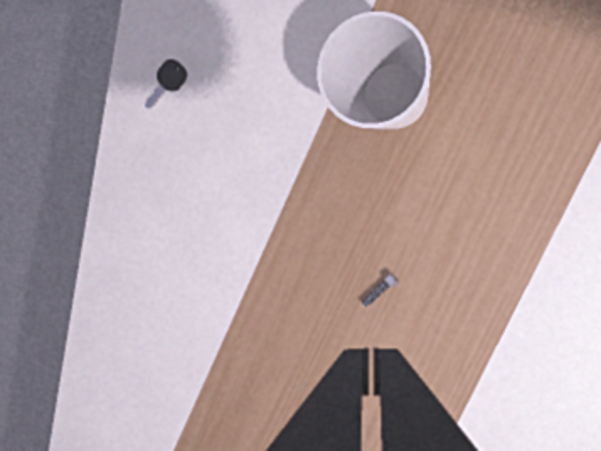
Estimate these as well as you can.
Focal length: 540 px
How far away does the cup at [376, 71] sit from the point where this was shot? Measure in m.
Depth: 0.454 m.
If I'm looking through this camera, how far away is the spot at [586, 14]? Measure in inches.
I'd say 15.5 in.
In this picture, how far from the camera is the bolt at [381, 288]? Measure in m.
That's 0.451 m.
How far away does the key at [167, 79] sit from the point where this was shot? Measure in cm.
Close to 52.7 cm.
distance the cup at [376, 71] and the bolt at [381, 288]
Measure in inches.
Around 7.3 in.
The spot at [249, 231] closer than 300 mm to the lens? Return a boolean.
False
